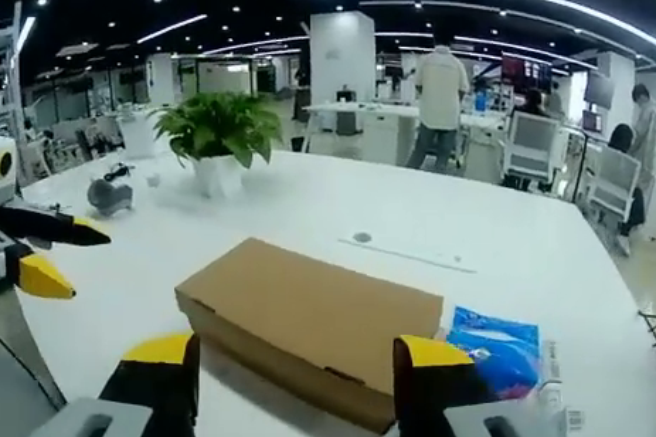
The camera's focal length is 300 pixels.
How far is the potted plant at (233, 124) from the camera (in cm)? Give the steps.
Real size ≈ 25.6 cm
Edges: (190, 159), (263, 102)
Apparent size = √((263 - 190)² + (159 - 102)²) = 93 px
Depth = focal length × real size / apparent size = 300 × 25.6 / 93 = 82.6 cm
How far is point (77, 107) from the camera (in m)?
5.258
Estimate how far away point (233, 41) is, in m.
5.934
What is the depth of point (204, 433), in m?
0.245
